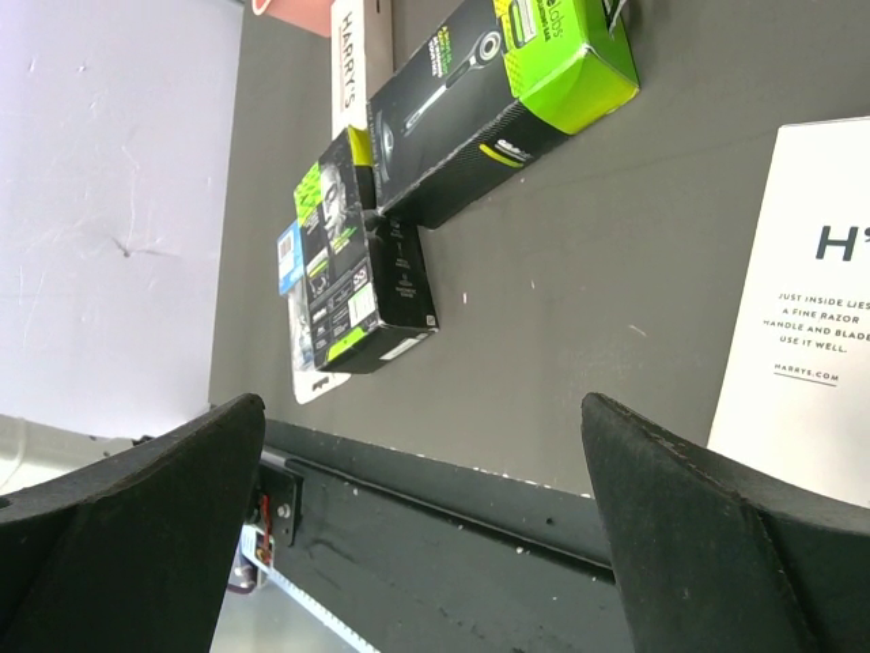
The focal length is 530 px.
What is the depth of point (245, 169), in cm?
76.7
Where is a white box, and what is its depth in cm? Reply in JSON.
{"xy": [793, 414], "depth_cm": 19.2}
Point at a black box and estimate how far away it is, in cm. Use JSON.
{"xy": [370, 295], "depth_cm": 38.1}
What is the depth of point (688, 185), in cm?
26.7
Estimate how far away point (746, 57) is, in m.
0.250
